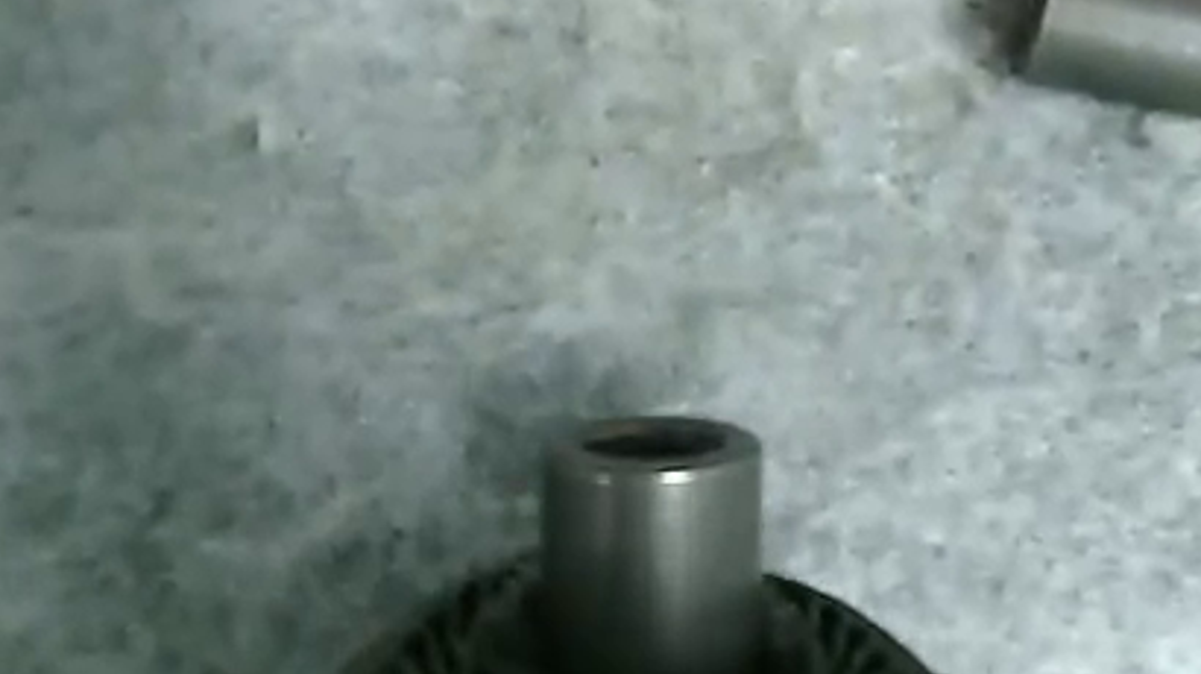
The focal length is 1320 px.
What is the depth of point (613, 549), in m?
0.107
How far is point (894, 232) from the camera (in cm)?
15.5
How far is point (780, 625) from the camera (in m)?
0.117
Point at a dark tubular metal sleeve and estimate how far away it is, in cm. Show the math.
Pixel: (654, 596)
Opposite edges: (543, 649), (763, 649)
Apparent size = 763 - 543 = 220 px
True size: about 1.9 cm
Depth = focal length * true size / apparent size = 1320 * 1.9 / 220 = 11.4 cm
